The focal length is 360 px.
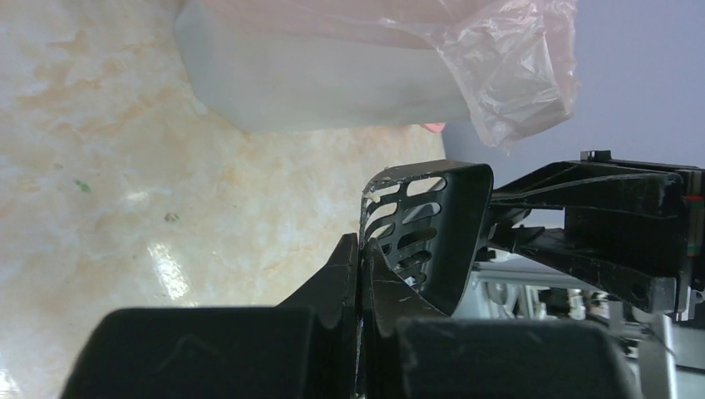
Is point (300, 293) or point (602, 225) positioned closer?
point (300, 293)

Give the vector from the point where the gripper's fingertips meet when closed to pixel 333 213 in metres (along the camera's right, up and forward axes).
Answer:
(-0.033, 0.001, 0.337)

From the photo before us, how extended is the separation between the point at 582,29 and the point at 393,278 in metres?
0.762

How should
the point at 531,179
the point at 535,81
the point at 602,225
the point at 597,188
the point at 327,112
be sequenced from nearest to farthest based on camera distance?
the point at 535,81 < the point at 597,188 < the point at 602,225 < the point at 531,179 < the point at 327,112

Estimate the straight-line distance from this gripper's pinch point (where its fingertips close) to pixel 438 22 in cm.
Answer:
10.0

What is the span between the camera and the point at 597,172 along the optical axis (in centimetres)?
21.6

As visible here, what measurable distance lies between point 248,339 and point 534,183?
25.5cm

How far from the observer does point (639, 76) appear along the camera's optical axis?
63.2 centimetres

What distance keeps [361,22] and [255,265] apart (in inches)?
11.21

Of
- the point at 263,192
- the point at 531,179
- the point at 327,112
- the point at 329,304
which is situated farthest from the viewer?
the point at 263,192

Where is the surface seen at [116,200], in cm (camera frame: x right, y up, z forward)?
(-18.5, -0.1, 27.3)

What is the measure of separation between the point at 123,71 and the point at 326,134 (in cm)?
24.6

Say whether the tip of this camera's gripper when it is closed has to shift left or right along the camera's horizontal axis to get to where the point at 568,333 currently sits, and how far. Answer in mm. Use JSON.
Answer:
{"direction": "right", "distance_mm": 19}

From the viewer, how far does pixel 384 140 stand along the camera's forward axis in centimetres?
60.3

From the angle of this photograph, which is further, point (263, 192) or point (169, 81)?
point (263, 192)

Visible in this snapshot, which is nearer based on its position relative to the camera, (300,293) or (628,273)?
(300,293)

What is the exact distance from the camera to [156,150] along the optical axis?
0.298m

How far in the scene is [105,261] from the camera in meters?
0.265

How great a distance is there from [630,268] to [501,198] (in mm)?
80

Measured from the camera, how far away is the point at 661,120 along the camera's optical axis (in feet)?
2.080

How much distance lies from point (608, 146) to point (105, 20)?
0.800 m

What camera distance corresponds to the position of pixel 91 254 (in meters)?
0.257

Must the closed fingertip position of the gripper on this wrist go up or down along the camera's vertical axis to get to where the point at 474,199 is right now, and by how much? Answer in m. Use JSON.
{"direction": "up", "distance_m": 0.019}

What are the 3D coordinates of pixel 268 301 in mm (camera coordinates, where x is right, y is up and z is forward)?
(-98, -110, 389)

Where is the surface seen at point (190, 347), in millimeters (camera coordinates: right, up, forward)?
(-15, -13, 31)

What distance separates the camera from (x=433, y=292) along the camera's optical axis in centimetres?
22.0

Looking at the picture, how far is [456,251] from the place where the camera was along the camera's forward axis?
0.700 ft
